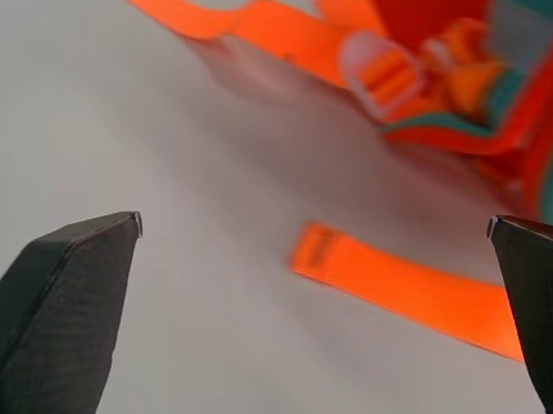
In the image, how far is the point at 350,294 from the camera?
186 mm

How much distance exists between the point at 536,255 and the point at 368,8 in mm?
187

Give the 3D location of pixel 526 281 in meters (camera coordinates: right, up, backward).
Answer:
(0.043, -0.013, -0.086)

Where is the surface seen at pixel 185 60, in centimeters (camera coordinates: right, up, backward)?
(-4.9, 7.9, -27.5)

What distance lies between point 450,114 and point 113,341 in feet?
0.527

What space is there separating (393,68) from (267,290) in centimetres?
11.7

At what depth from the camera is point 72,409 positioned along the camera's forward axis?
0.232 feet

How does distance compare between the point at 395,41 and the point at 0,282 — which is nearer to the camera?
the point at 0,282

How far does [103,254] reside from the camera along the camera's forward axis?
83 millimetres

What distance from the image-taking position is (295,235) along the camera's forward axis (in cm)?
20.3

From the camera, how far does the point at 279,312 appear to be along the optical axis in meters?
0.179

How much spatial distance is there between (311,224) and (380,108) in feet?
0.215

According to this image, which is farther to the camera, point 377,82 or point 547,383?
point 377,82

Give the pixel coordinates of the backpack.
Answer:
(497, 22)

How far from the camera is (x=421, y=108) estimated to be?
0.732 feet

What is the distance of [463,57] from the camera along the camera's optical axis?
7.93 inches

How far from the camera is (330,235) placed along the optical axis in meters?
0.203

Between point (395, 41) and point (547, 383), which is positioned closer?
point (547, 383)
